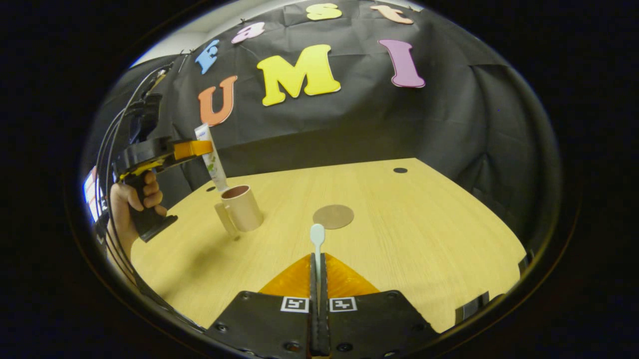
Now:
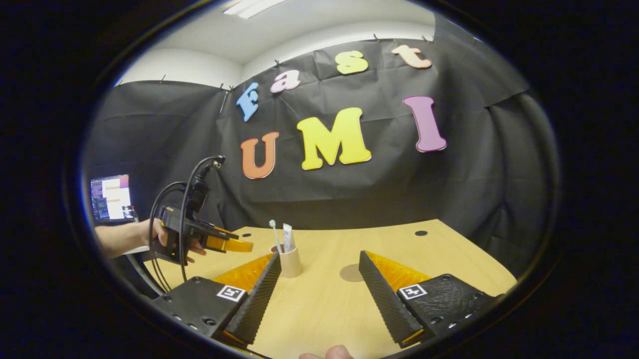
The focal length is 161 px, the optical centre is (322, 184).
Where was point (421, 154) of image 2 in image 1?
[397, 88]
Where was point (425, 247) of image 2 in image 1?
[407, 185]
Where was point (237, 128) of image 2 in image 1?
[194, 82]
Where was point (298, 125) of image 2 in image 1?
[259, 65]
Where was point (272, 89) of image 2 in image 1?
[234, 40]
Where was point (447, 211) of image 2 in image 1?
[425, 150]
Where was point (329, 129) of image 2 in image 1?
[293, 64]
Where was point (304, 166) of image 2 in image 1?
[265, 102]
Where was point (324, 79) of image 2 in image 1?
[291, 25]
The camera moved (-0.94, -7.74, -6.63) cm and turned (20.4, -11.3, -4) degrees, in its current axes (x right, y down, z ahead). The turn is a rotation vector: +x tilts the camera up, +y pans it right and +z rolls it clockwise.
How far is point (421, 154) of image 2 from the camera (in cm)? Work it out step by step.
Match in image 1: (397, 88)
Lens distortion: too large to triangulate
Depth ≈ 60.6 cm
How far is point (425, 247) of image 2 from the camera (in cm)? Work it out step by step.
Match in image 1: (407, 185)
Lens distortion: too large to triangulate
Depth ≈ 40.9 cm
